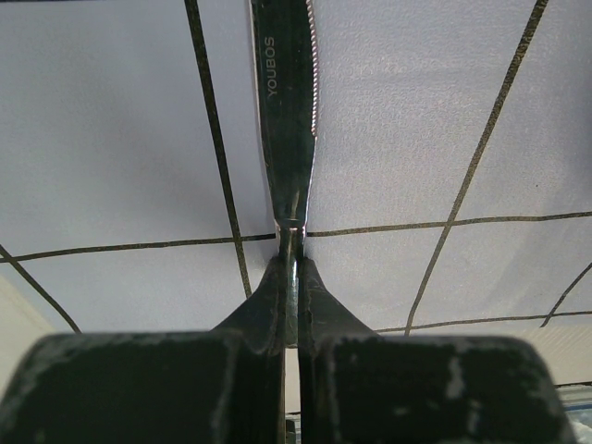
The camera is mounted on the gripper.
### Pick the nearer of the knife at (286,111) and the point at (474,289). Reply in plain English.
That would be the knife at (286,111).

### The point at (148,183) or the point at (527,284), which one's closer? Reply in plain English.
The point at (148,183) sits closer.

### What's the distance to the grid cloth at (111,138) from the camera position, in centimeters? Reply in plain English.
I'd estimate 10.2 cm.

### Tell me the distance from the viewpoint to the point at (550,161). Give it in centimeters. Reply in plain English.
It's 12.2 cm away.

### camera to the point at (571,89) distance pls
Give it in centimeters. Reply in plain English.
Looks like 10.3 cm.

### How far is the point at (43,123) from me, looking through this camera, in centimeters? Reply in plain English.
That's 9.7 cm.

